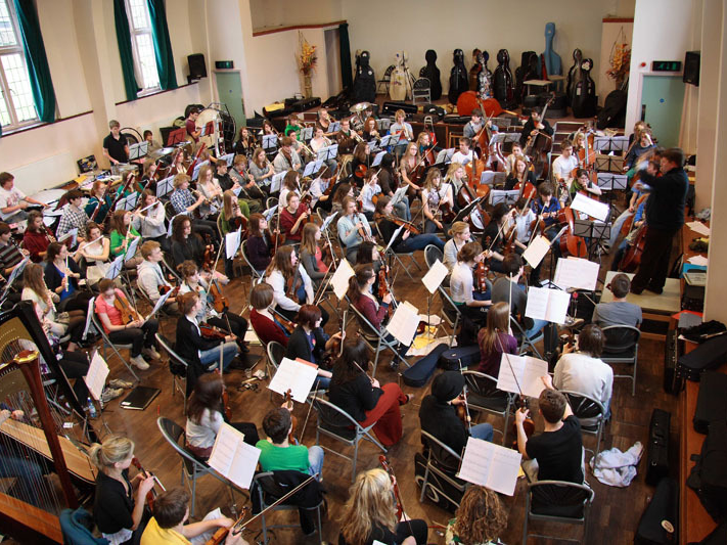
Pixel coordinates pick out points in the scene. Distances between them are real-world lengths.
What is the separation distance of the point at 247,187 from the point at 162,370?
154 inches

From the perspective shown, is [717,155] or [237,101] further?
[237,101]

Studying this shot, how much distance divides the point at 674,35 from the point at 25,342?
1181 centimetres

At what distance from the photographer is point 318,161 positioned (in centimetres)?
939

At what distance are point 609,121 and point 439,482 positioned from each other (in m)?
11.1

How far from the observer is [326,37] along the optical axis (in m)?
17.4

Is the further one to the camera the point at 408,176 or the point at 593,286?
the point at 408,176

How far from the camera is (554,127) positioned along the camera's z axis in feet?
44.7

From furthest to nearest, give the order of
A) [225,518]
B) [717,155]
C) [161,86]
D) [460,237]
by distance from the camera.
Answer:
1. [161,86]
2. [460,237]
3. [717,155]
4. [225,518]

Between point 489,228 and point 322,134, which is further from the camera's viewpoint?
point 322,134

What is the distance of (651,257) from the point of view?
6525 mm

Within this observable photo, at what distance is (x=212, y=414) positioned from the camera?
4.33 m

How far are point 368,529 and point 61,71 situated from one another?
11.4m

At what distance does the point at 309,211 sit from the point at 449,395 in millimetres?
4474

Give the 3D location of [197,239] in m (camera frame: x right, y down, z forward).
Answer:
(-1.98, -0.39, 7.39)

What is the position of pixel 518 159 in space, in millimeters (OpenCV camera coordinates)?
(2199, -1605, 8583)

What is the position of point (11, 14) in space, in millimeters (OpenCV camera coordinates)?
(-6060, -4444, 10712)

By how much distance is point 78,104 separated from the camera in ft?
39.5

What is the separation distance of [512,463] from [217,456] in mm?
1797

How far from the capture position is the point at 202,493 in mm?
4783

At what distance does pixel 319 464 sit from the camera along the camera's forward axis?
4.32 m

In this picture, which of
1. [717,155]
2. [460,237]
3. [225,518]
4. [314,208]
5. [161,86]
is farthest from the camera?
[161,86]

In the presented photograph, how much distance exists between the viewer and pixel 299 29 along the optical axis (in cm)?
1677
